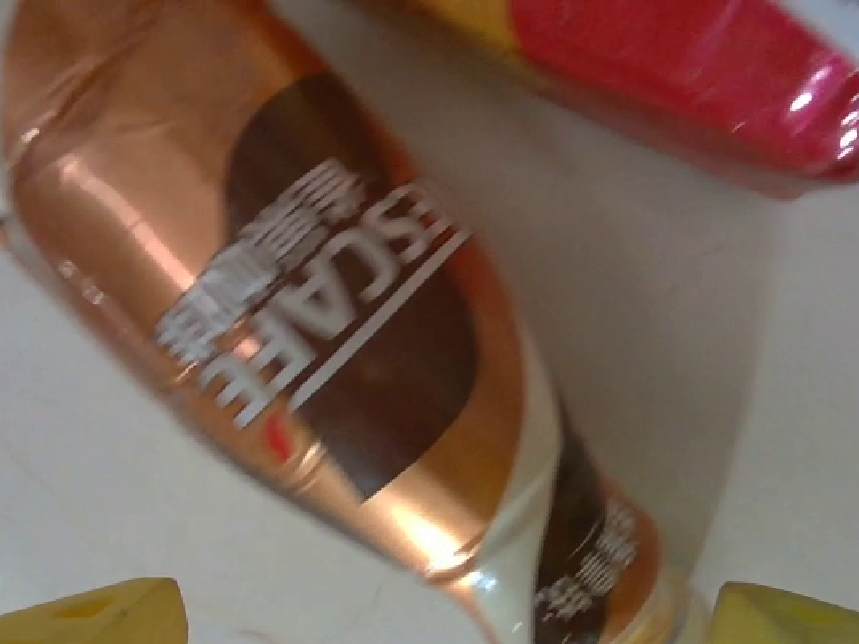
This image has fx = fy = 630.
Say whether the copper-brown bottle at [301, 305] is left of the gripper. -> yep
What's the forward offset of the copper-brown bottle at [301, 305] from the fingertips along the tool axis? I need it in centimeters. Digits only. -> 0.7
